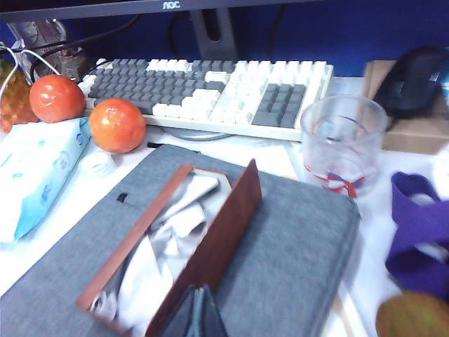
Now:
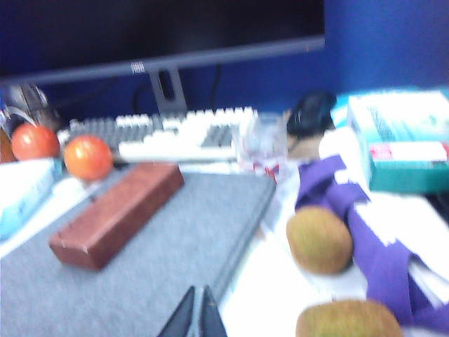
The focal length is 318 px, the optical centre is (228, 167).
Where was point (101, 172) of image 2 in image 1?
[132, 145]
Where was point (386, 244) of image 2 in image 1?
out of view
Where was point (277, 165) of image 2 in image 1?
[362, 177]
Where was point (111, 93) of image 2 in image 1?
[143, 24]
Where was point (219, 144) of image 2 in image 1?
[279, 121]
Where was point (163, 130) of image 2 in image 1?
[206, 86]
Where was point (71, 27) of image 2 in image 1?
out of view
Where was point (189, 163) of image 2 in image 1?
[236, 137]
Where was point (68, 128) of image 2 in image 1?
[95, 70]
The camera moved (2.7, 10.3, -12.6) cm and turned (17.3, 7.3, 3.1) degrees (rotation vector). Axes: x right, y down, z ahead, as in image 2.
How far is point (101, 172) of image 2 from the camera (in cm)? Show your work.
Match in image 1: (132, 145)
Lens distortion: small
With the camera's turn undone = (132, 145) rotated by (-17.3, -7.3, -3.1) degrees = (84, 251)
Disparity in y = 251 - 172 = 79 px
Pixels from centre = 251 - 167 = 84 px
Depth = (focal length * move down - pixels from centre * move ahead) / disparity = (318 * 10.3 - 84 * (-12.6)) / 79 = (3275.4 - (-1058.4)) / 79 = 4333.8 / 79 = 54.9 cm
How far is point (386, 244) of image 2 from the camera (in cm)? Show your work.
Match in image 1: out of view, so can't triangulate
Depth ≈ 24.6 cm
